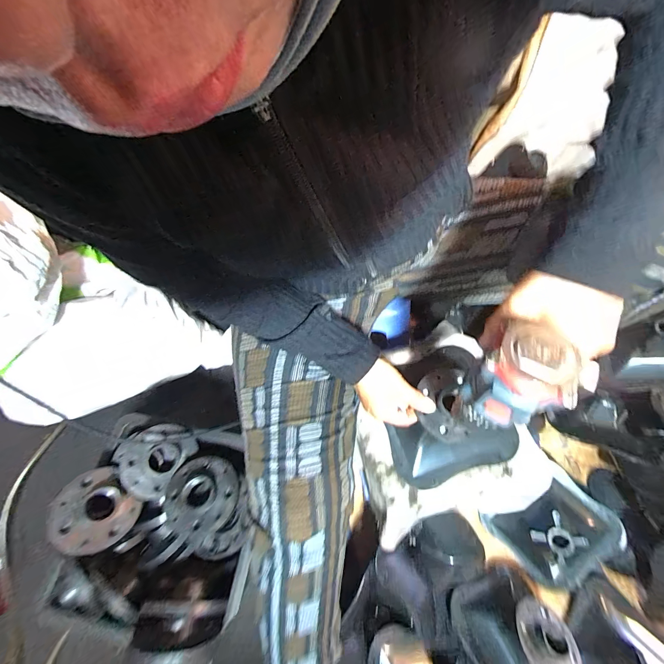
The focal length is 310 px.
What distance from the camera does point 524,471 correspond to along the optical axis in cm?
44.0

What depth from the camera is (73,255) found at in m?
0.633

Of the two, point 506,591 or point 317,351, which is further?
point 506,591

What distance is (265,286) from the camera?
0.368m

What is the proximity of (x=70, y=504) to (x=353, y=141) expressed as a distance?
53.2 centimetres

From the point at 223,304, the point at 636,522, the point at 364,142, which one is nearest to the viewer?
the point at 364,142

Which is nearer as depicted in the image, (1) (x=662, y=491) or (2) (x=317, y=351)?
(2) (x=317, y=351)

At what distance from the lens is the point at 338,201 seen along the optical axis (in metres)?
0.196

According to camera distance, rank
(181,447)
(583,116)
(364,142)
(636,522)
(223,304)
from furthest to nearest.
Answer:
(583,116) > (636,522) > (181,447) > (223,304) > (364,142)

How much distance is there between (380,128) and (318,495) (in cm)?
34.6

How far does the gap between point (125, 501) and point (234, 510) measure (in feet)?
0.492

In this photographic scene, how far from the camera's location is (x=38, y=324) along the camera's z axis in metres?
0.470

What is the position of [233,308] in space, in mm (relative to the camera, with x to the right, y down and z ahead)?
(-118, -28, 366)

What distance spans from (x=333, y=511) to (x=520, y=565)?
496mm

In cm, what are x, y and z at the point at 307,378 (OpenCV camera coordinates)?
(-3.1, 5.9, 38.8)

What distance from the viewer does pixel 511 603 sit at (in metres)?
0.527

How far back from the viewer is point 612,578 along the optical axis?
579 mm

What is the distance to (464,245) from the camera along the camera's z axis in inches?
18.15

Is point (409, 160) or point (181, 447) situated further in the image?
point (181, 447)

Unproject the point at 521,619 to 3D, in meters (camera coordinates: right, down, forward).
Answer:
(0.294, 0.445, 0.477)

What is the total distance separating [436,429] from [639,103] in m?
0.350

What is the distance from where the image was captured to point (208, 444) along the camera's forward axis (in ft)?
1.612

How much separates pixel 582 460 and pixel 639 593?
22.5 cm
